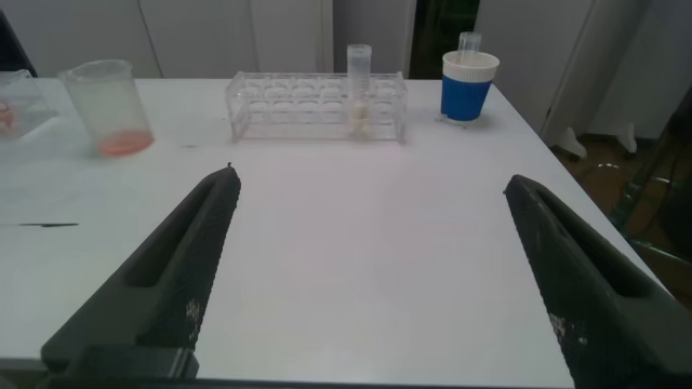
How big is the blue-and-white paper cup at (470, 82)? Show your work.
Real span ~ 9.5 cm
Endpoints: (469, 120), (471, 53)
Apparent span = sqrt((471 - 469)**2 + (120 - 53)**2) = 67 px
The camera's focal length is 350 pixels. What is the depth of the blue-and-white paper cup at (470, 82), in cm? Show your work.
Depth = focal length * real span / apparent span = 350 * 9.5 / 67 = 49.6 cm
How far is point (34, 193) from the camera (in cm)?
40.0
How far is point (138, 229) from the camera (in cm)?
35.4
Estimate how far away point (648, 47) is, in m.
1.542
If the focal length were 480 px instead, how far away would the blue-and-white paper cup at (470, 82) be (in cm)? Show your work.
Depth = focal length * real span / apparent span = 480 * 9.5 / 67 = 68.1 cm
